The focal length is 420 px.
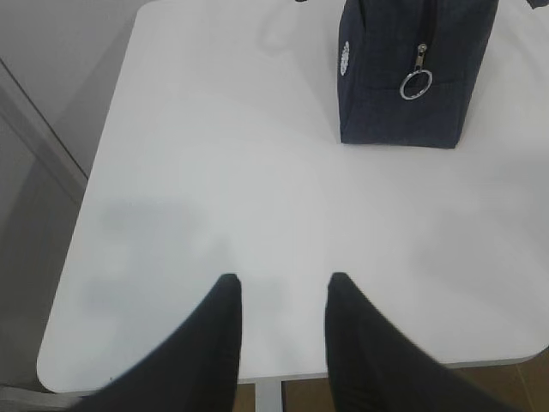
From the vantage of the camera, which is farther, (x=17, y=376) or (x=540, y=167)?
(x=17, y=376)

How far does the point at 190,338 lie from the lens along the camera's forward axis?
0.275ft

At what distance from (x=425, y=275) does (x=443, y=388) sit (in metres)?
0.320

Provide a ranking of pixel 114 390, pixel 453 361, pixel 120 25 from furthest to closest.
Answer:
pixel 120 25
pixel 453 361
pixel 114 390

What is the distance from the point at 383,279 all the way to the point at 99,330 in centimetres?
25.1

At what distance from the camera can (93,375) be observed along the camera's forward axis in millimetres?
346

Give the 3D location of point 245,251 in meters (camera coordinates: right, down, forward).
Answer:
(-0.027, 0.057, 0.401)

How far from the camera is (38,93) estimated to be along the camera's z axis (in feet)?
2.539

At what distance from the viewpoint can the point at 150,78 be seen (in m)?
0.577

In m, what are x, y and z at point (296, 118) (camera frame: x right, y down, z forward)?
(0.026, -0.088, 0.502)

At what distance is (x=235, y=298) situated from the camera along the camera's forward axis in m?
0.104

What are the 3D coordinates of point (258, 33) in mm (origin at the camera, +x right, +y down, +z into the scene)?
(-23, -229, 613)

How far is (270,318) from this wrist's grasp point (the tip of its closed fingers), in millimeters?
250

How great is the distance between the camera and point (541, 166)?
0.422 meters

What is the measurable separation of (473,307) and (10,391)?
809 millimetres

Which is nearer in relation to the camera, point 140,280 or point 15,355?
point 140,280

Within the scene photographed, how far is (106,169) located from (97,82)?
36.9 cm

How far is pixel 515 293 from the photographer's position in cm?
34.9

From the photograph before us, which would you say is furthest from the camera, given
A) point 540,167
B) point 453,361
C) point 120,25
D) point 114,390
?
point 120,25

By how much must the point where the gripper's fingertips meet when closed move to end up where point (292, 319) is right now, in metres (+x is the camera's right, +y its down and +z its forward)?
(0.013, 0.072, 0.237)

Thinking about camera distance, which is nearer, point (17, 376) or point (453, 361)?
point (453, 361)

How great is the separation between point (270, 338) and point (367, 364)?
0.951ft

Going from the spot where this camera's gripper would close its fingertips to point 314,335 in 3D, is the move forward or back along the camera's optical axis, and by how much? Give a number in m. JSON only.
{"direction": "forward", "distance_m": 0.227}

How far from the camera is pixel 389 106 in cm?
40.9

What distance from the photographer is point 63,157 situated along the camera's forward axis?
35.33 inches

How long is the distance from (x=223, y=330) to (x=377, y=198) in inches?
13.78

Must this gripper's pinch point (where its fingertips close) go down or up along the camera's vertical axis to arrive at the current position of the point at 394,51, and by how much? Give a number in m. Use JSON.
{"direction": "up", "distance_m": 0.157}
